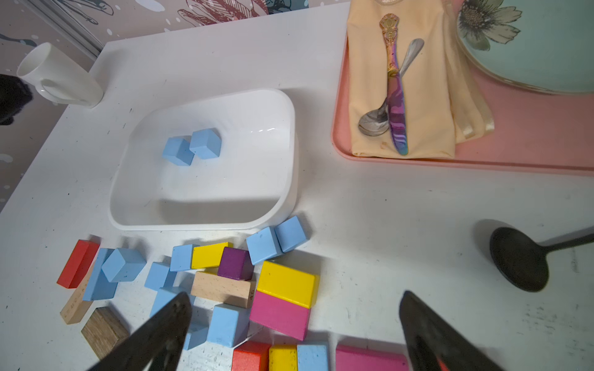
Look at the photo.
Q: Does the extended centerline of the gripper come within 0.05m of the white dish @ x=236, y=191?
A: No
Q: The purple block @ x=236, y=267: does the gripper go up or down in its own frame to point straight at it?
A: Down
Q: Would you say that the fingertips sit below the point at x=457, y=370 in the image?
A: No
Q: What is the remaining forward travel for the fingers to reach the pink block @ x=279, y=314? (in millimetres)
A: 71mm
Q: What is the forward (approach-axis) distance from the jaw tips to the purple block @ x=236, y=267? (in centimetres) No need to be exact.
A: 10cm
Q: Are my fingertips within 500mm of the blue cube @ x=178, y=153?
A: Yes
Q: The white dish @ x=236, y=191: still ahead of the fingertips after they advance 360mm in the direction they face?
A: No
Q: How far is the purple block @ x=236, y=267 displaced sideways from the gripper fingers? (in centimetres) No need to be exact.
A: 7cm left
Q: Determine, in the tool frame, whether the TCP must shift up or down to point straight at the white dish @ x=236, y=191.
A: Down
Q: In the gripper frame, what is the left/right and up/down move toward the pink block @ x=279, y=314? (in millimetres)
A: 17mm left / 117mm down
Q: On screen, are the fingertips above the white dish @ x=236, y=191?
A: No
